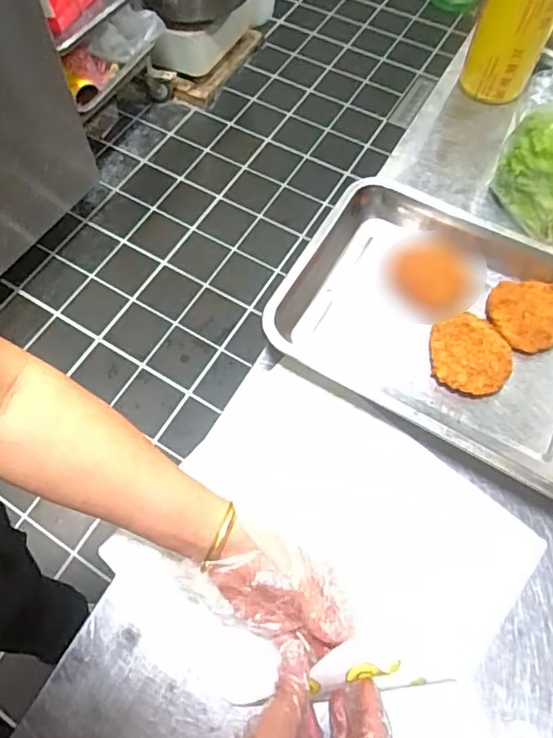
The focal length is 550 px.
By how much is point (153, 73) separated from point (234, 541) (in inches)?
70.90

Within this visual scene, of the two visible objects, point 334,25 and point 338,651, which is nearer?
point 338,651

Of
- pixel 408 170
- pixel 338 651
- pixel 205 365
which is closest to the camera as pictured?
pixel 338 651

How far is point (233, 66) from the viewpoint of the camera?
1.90 m

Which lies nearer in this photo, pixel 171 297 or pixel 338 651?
pixel 338 651

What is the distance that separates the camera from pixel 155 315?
150.6cm

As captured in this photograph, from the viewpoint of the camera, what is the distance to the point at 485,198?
27.44 inches

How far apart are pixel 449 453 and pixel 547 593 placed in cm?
13.6

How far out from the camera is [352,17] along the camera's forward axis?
2.14 metres

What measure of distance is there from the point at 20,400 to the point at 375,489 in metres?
0.34

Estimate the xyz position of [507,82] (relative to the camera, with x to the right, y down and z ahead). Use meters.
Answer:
(0.313, -0.393, 0.741)

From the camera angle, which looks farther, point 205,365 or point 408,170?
point 205,365

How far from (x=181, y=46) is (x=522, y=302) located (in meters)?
1.60

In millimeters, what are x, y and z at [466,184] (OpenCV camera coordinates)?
(243, -241, 711)

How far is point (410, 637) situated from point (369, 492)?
124mm

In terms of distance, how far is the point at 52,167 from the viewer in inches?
64.47

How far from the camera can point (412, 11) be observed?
2186 mm

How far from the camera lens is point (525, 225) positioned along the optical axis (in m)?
0.68

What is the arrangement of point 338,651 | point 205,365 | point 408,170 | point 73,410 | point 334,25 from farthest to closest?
1. point 334,25
2. point 205,365
3. point 408,170
4. point 338,651
5. point 73,410

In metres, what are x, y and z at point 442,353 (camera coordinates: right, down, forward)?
(0.168, -0.019, 0.577)

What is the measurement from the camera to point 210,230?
1.68m

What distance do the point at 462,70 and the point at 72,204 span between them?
4.069 feet

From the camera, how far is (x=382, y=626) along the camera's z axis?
0.50 meters
